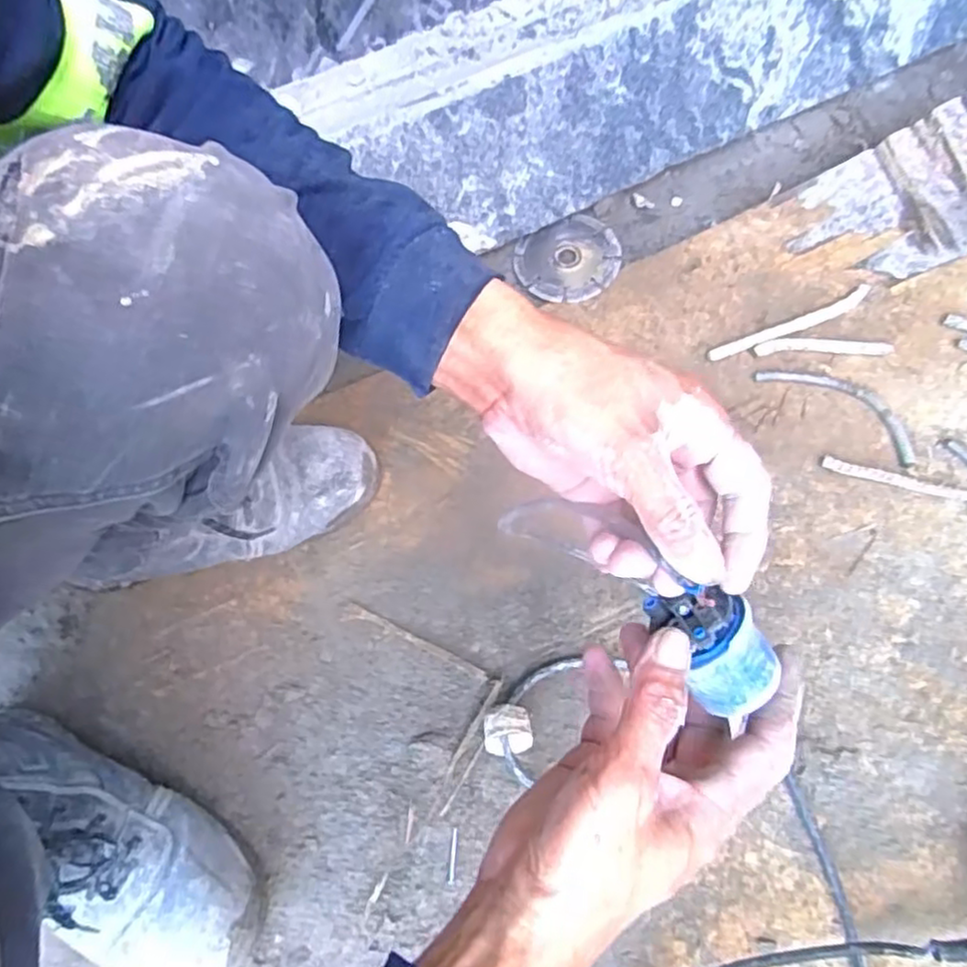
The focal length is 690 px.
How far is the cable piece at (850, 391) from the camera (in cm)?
63.0
